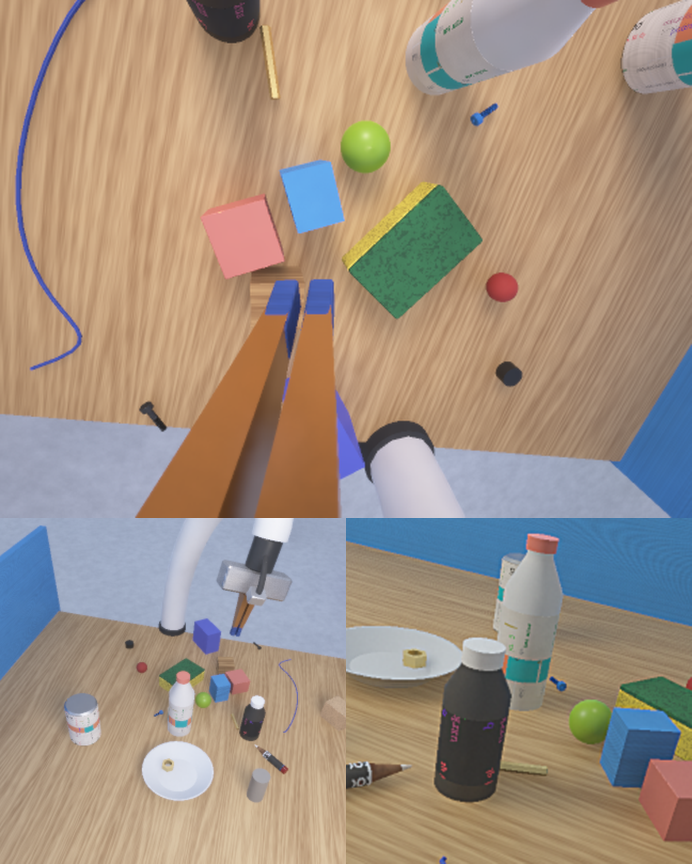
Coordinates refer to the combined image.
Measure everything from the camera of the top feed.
extra camera distance the block seen at (313, 195) compared to the bottle seen at (490, 39): 65 mm
the sponge seen at (412, 248) depth from viewpoint: 308 mm
pixel (51, 263) to the sponge seen at (412, 248) dist: 309 mm
pixel (85, 384) vs pixel (36, 21) farther: pixel (85, 384)
the ball seen at (365, 145) depth value: 269 mm
